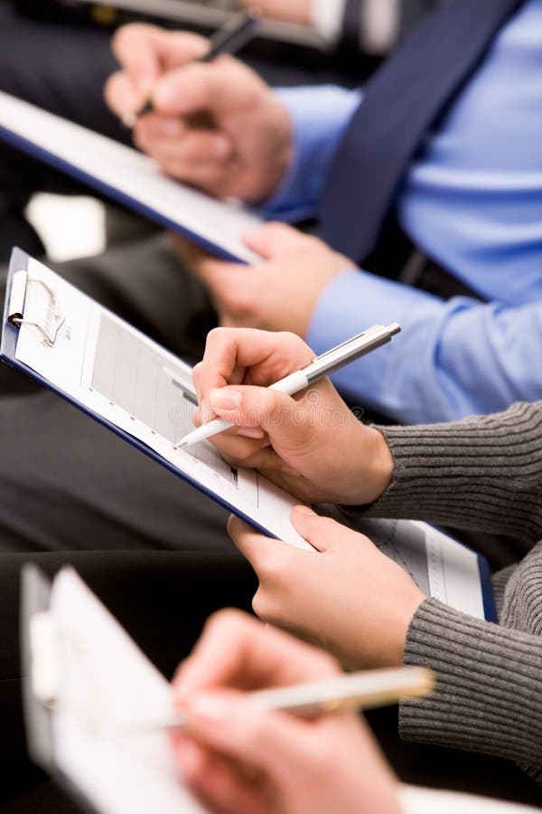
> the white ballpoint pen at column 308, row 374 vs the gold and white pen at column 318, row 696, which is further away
white ballpoint pen
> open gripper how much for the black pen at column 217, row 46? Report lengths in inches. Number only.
0.5
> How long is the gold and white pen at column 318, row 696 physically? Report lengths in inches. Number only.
4.4
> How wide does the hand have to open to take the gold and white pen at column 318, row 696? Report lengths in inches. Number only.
0.5
